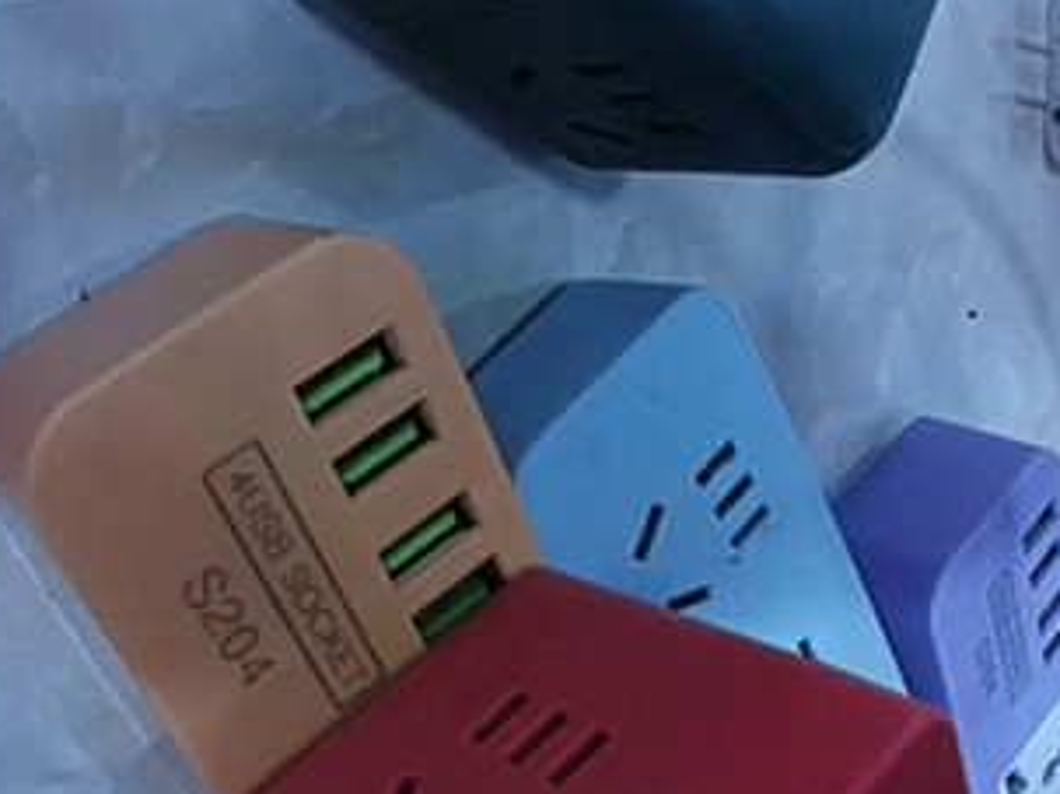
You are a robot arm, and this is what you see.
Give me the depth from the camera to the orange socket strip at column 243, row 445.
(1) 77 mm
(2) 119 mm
(2)
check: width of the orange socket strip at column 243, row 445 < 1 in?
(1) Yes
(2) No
(2)
